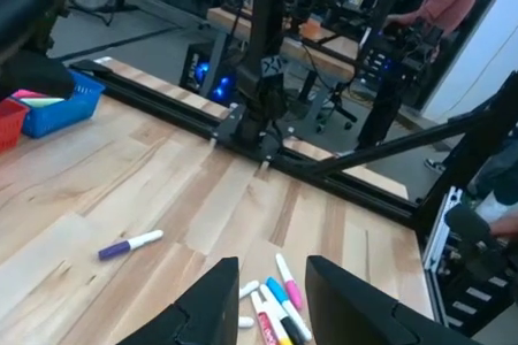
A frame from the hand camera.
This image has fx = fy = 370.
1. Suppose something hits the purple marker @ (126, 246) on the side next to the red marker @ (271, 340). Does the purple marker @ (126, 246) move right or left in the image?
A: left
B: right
A
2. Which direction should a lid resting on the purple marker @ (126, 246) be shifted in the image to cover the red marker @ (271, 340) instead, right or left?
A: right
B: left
A
